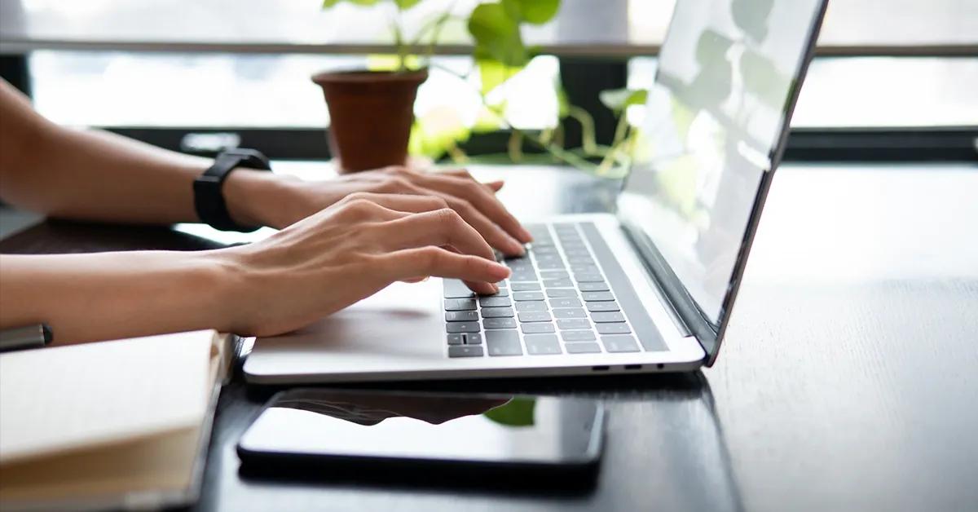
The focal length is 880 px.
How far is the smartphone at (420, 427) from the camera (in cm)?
49.1
